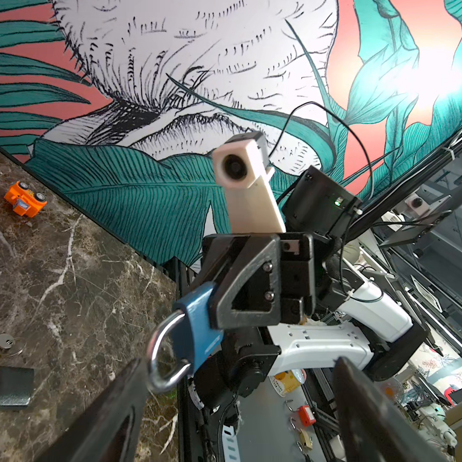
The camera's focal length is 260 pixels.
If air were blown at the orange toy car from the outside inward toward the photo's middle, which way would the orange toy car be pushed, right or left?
right

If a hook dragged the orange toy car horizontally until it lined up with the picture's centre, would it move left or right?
right

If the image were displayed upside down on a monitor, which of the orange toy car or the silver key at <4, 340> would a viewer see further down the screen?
the orange toy car

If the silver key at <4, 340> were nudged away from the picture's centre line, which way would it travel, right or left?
left

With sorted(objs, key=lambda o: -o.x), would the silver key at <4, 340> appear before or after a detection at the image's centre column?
after

